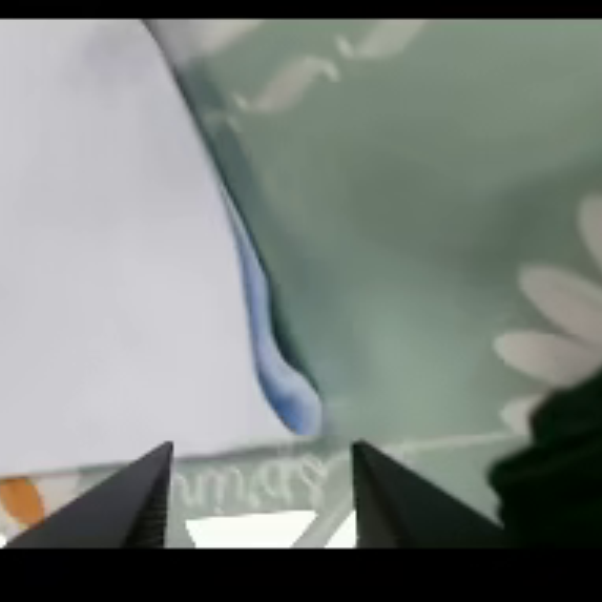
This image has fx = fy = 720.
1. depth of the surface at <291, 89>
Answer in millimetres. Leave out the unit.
203
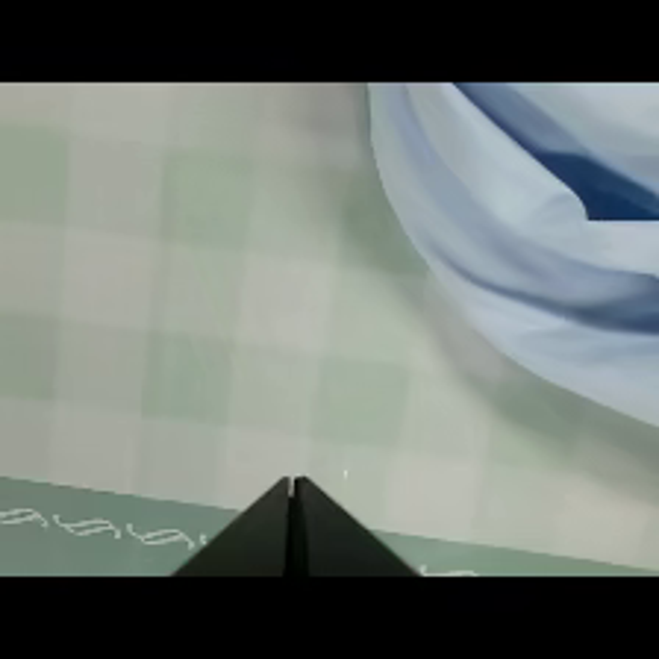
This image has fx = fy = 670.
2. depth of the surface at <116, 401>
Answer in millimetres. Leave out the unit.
316
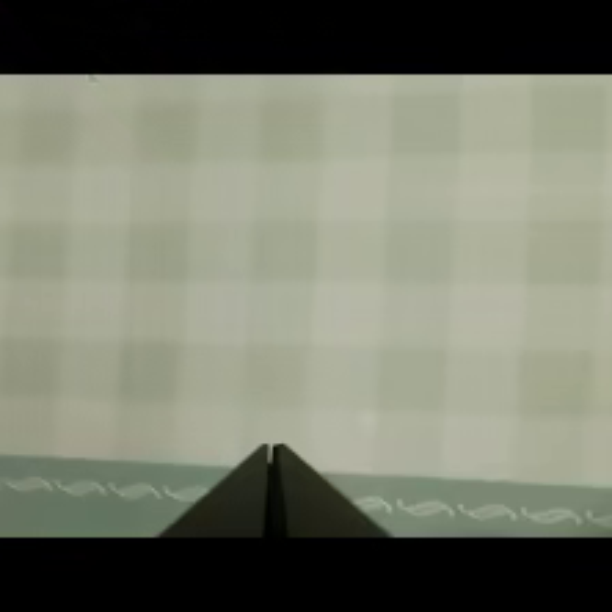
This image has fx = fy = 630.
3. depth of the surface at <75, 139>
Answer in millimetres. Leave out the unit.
411
